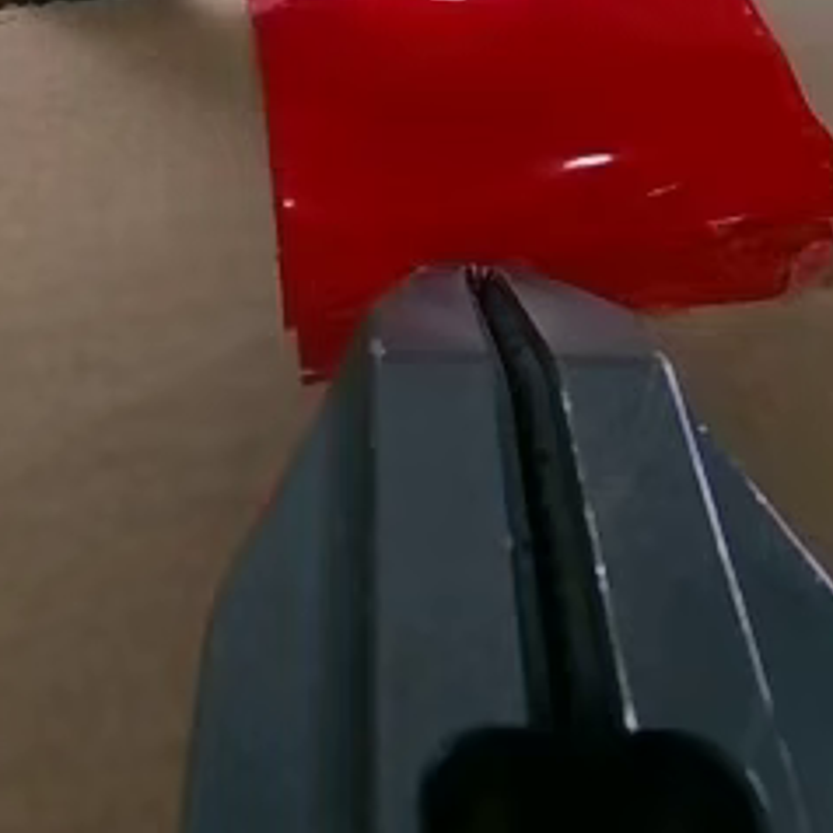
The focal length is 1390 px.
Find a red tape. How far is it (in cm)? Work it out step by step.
Pixel: (540, 82)
Edges: (275, 160), (788, 69)
Size in the image = √((788 − 275)² + (160 − 69)²) = 521 px
Real size ≈ 4.7 cm
Depth = focal length × real size ÷ size in the image = 1390 × 4.7 ÷ 521 = 12.5 cm
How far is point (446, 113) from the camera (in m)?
0.121
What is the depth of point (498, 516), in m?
0.064
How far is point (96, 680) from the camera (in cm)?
9.2
